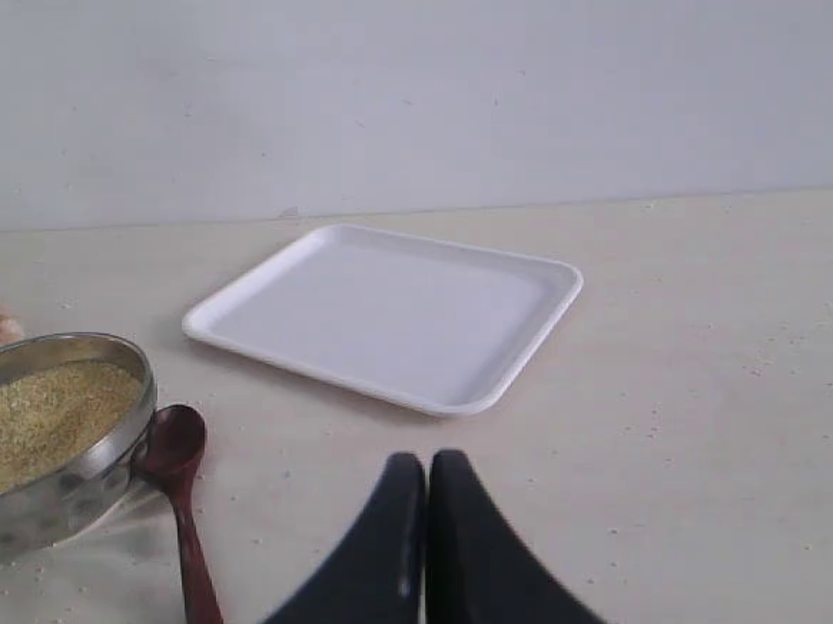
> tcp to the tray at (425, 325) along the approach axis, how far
37.4 cm.
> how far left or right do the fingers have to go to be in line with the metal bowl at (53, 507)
Best guess: 17.4 cm left.
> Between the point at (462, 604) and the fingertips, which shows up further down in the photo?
In the photo, the point at (462, 604) appears further down.
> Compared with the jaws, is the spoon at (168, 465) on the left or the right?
Left for the spoon at (168, 465).
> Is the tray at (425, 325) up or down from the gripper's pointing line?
Shift down.
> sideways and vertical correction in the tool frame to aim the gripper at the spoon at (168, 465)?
It's 14.1 cm left and 14.3 cm down.
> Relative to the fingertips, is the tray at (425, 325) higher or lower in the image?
In the image, the tray at (425, 325) appears higher than the fingertips.
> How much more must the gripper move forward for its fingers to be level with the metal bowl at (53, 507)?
The metal bowl at (53, 507) is 18.1 cm ahead.
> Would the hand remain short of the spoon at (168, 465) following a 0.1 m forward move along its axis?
yes
